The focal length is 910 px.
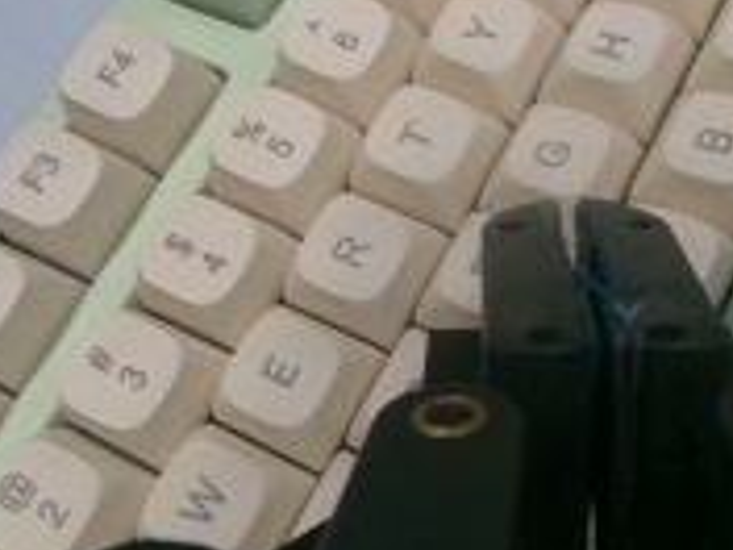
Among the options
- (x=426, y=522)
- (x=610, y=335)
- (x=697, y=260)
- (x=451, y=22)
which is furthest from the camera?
(x=451, y=22)

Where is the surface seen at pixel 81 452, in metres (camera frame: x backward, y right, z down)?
(-0.122, -0.036, 0.023)

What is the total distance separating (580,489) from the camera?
0.08 m

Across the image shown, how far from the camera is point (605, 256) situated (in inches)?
3.69

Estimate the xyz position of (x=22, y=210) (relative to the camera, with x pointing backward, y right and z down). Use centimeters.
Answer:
(-13.6, -4.7, -0.9)

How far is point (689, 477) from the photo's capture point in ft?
0.26

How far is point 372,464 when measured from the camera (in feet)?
0.23

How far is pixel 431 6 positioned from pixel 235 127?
0.03m

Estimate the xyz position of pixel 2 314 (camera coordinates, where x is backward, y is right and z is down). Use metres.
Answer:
(-0.132, -0.048, 0.006)

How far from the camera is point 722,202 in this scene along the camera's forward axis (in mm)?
112

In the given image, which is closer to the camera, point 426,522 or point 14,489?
point 426,522

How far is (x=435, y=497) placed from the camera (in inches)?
2.62

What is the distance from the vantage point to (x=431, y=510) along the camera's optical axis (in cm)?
6.5

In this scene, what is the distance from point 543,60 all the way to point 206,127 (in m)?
0.05

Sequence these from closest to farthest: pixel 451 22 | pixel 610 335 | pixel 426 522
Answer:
pixel 426 522, pixel 610 335, pixel 451 22

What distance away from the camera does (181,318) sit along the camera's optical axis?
0.13 m

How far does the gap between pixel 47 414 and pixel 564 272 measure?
2.96 inches

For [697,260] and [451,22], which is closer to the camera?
[697,260]

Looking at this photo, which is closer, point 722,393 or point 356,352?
point 722,393

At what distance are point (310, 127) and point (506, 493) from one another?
0.08m

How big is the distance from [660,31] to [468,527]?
0.09m

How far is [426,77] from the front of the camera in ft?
0.44
